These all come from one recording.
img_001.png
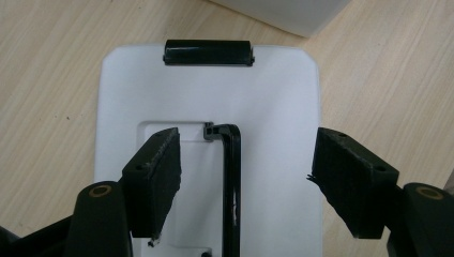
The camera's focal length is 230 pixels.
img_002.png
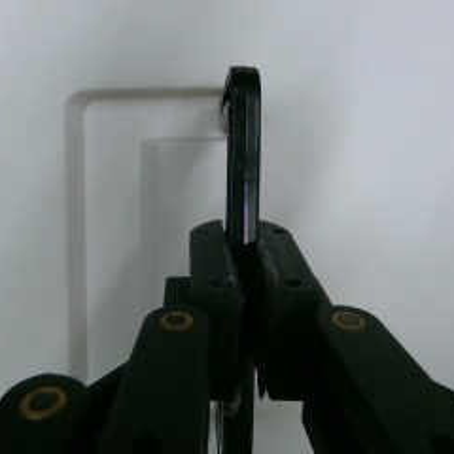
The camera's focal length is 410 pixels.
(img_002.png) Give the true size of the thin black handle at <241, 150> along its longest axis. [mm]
It's 42 mm long.
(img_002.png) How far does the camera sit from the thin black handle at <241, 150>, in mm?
Depth: 94 mm.
